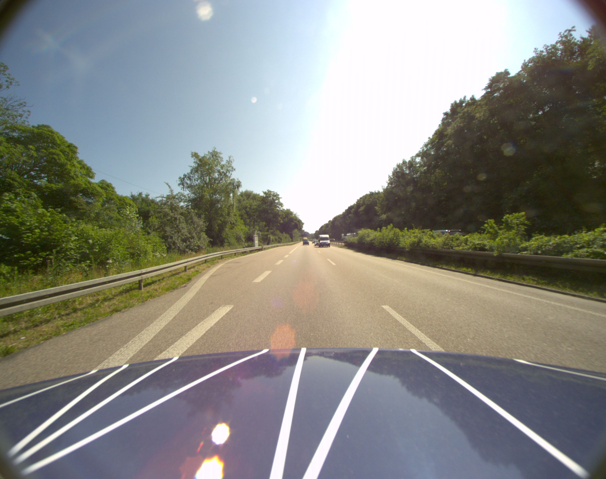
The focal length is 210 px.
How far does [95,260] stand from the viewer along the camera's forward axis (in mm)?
7733

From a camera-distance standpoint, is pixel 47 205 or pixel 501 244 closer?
pixel 501 244

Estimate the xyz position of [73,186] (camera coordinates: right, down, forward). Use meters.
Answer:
(-19.60, -4.74, 18.10)

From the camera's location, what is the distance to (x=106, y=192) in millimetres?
22783

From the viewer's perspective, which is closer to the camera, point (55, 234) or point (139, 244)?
point (55, 234)

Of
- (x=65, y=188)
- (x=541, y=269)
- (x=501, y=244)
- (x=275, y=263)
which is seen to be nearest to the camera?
(x=541, y=269)

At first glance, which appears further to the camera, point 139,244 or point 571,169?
point 571,169

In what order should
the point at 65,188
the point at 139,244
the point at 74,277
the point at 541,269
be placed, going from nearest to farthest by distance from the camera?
the point at 74,277
the point at 541,269
the point at 139,244
the point at 65,188

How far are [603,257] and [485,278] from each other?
268 cm

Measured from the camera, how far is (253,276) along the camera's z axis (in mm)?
10222

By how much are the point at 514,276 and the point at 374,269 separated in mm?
5341

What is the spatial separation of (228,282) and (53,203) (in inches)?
792

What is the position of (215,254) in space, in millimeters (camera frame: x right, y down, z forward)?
(-7810, 1082, 18695)

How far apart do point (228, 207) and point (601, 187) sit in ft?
119

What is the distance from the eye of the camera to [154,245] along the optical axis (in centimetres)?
1257

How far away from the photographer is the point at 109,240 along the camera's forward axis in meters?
7.93

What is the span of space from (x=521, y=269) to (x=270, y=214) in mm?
42452

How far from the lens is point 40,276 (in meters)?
6.15

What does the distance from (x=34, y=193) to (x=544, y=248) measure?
30900 mm

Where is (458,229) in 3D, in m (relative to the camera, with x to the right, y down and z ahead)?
(23.36, -1.94, 32.31)

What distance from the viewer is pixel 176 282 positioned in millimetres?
8841

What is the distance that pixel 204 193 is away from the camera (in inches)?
871

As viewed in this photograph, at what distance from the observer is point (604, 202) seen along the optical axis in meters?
16.6
